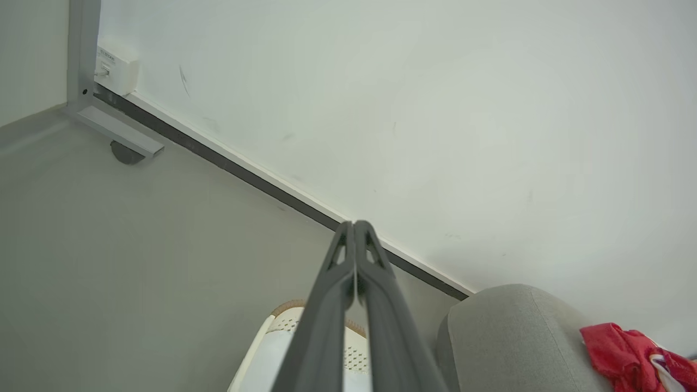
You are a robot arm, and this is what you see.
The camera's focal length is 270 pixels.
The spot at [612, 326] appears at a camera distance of 0.459m.
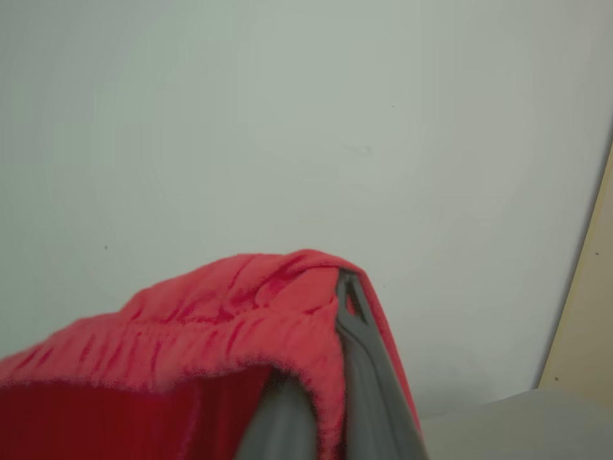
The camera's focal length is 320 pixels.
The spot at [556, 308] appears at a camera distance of 0.781m.
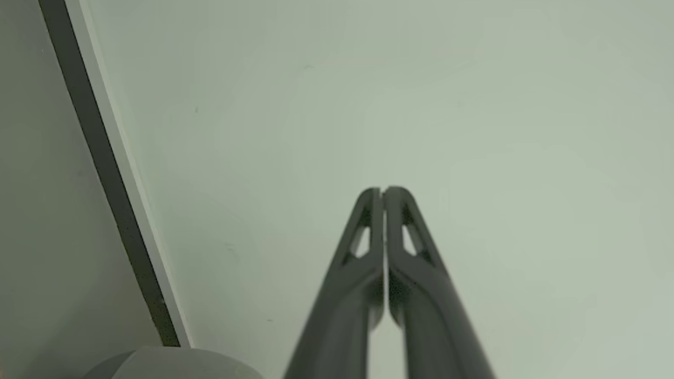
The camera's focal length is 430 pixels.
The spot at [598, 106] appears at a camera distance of 0.608m.
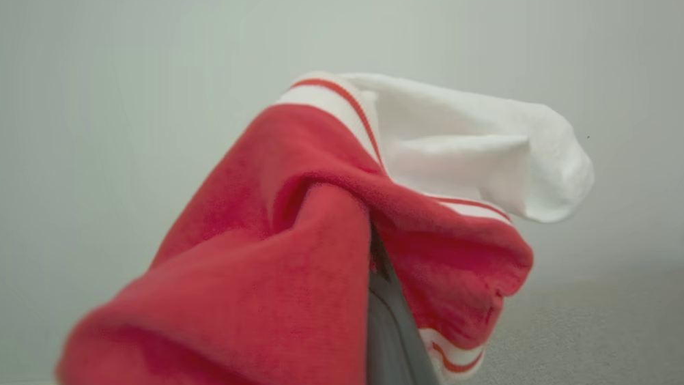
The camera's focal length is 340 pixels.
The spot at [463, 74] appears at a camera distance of 0.631m.
